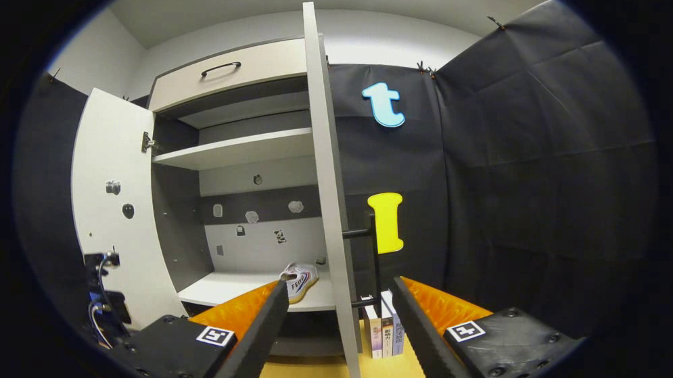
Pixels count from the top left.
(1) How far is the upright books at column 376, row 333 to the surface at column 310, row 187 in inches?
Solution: 22.5 inches.
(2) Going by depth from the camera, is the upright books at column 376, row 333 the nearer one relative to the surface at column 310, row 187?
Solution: Yep.
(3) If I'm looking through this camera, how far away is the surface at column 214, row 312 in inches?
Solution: 3.5 inches.
